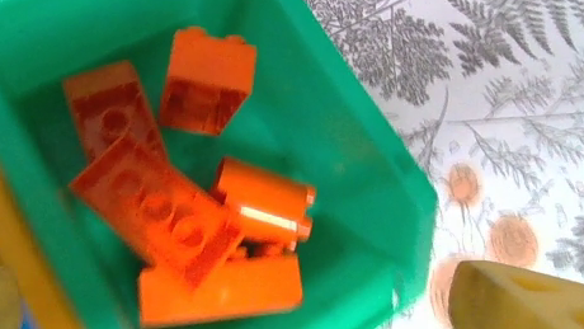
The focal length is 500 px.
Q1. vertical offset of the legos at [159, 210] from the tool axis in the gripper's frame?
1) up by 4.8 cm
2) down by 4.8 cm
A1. 2

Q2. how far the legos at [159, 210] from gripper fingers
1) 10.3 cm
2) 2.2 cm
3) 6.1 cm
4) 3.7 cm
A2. 1

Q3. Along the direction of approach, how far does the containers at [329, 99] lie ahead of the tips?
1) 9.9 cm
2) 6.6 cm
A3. 1

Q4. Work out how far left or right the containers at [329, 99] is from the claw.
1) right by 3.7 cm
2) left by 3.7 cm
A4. 1

